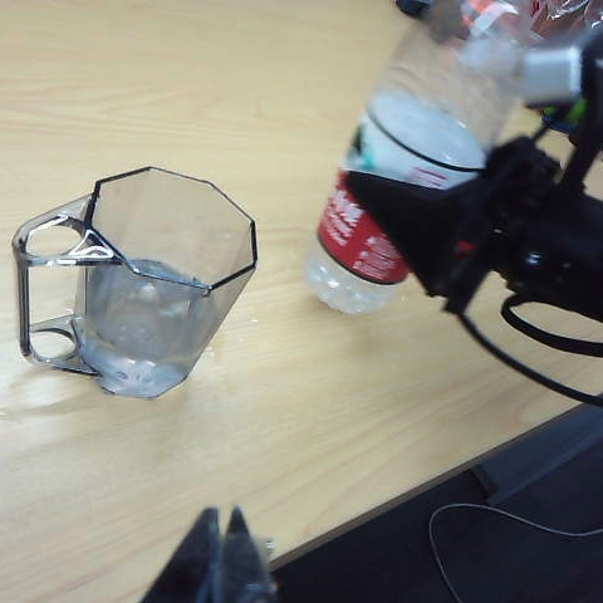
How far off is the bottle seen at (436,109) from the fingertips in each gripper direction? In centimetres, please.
8.9 right, then 2.3 up, then 24.4 forward

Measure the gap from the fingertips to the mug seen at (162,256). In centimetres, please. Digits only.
23.6

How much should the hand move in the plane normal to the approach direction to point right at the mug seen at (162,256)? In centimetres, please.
5.7 left, then 5.1 down

